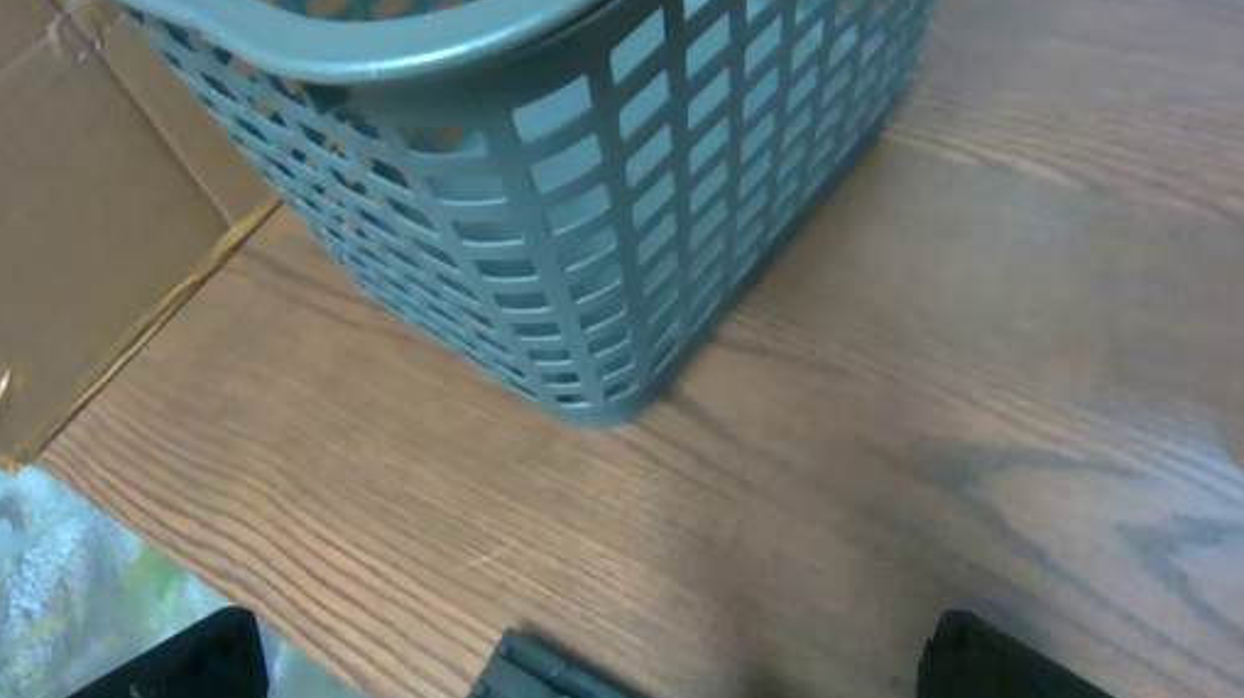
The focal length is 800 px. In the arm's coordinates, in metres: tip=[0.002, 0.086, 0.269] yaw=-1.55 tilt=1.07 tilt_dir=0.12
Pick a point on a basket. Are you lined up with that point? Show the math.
Basket: pixel (549, 113)
Going straight down, the gripper lands: below the picture
Error right in the picture ~ -0.019 m
Error up in the picture ~ 0.169 m
Picture right, in the arm's axes = (cos(yaw), sin(yaw)) = (cos(-1.55), sin(-1.55)) = (0.021, -1.000)
Picture up, in the arm's axes = (-sin(yaw), cos(yaw)) = (1.000, 0.021)
Move = error right * picture right + error up * picture up = -0.019 * (0.021, -1.000) + 0.169 * (1.000, 0.021) = (0.169, 0.023) m
New position = tip + move = (0.002, 0.086) + (0.169, 0.023) = (0.171, 0.109) m
Distance to move = sqrt(0.169**2 + 0.023**2) = 0.171 m
Lined up (within 0.02 m)? 0.171 >= 0.02, so no
